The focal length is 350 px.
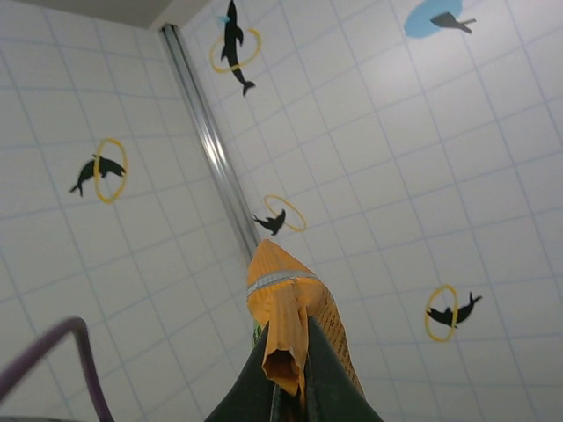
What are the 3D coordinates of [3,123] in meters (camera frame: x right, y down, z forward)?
(-0.381, -0.119, 0.460)

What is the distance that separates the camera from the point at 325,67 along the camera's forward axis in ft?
1.916

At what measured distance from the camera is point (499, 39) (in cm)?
45.3

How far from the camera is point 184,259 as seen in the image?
624 millimetres

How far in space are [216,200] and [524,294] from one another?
0.562 m

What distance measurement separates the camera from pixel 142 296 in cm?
54.6

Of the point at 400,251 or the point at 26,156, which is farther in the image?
the point at 400,251

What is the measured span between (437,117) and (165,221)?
1.578 feet

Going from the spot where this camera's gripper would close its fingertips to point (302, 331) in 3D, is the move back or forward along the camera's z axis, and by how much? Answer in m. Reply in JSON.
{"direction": "back", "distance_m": 0.017}

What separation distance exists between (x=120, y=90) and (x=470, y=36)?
0.570m

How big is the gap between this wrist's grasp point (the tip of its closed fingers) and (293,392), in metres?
0.029

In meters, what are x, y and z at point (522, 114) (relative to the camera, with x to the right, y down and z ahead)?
(0.319, -0.130, 0.458)

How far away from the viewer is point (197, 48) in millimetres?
719

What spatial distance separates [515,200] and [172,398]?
1.956ft

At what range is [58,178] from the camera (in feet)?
1.625

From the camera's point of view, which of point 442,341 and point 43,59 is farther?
point 442,341

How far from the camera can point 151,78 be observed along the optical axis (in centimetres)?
67.5

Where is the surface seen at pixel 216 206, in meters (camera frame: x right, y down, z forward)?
(-0.142, -0.011, 0.719)

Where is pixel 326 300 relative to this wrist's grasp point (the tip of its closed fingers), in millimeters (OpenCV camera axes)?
(11, -7, 12)

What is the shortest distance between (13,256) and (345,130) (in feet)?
1.687

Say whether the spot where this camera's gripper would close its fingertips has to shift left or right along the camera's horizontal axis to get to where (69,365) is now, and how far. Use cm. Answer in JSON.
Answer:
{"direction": "left", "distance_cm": 28.4}

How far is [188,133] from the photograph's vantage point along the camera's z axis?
71.3cm

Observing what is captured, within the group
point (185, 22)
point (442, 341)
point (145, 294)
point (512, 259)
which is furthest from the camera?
point (185, 22)

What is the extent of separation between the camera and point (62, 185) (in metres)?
0.497

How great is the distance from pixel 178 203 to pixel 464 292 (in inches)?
20.48

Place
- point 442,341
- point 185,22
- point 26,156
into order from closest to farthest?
point 26,156 → point 442,341 → point 185,22

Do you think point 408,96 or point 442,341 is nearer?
point 408,96
